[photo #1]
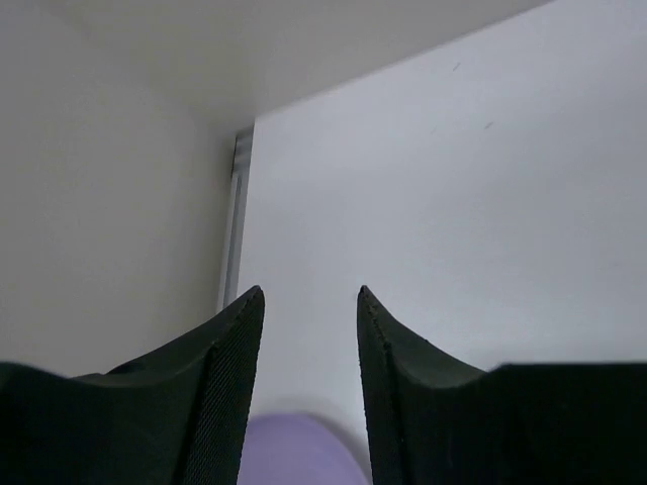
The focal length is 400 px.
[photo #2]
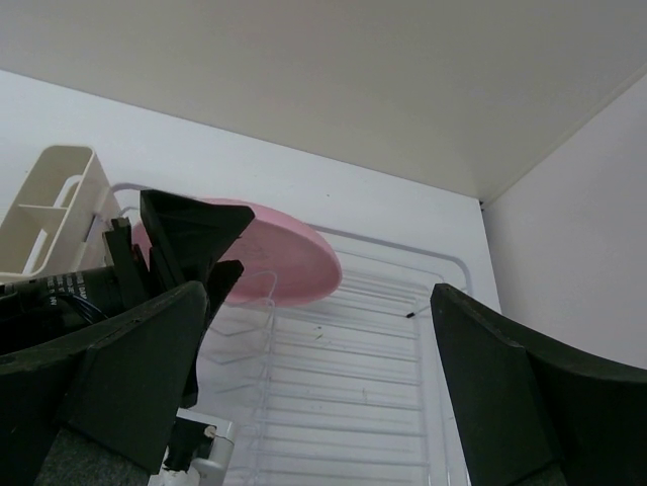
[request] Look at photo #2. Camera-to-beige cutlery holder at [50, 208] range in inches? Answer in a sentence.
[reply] The camera is 12.5 inches from the beige cutlery holder at [50, 208].
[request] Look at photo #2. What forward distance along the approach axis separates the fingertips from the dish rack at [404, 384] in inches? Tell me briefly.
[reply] About 3.9 inches along the axis.
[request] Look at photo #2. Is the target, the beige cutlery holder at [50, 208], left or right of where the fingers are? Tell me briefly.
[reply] left
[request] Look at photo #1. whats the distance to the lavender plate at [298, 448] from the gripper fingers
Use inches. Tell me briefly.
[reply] Around 9.9 inches to the lavender plate at [298, 448].
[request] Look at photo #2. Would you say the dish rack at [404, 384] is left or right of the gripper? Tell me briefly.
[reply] Right, that's it.
